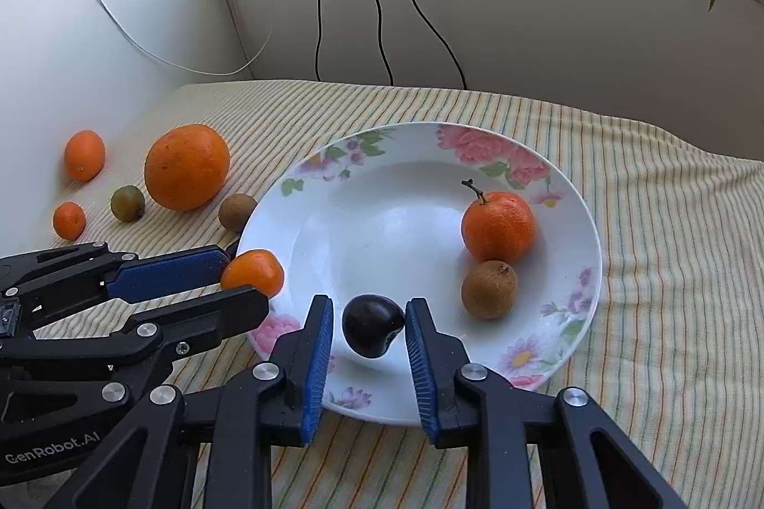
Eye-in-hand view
### If x runs from the photo's left edge rightward, is the dark cherry seen at <371, 325>'s x minus the brown longan's x positive?
a: yes
b: no
b

### Suppose the picture is rotated 270 degrees clockwise. Is the stemmed mandarin seen at <498, 225> then in the top or bottom half?
a: bottom
b: top
b

### Using the usual image convention with the origin at the top-left corner, which has a smaller row index: the stemmed mandarin seen at <498, 225> or the dark cherry seen at <371, 325>?
a: the dark cherry
b: the stemmed mandarin
b

### If the stemmed mandarin seen at <498, 225> were pushed straight away from the dark cherry seen at <371, 325>, which way would it move from the camera's view, left or right?
a: right
b: left
a

### Which direction, right or left, would a camera pan that heads toward the floral plate seen at <583, 225>?
a: left
b: right
b

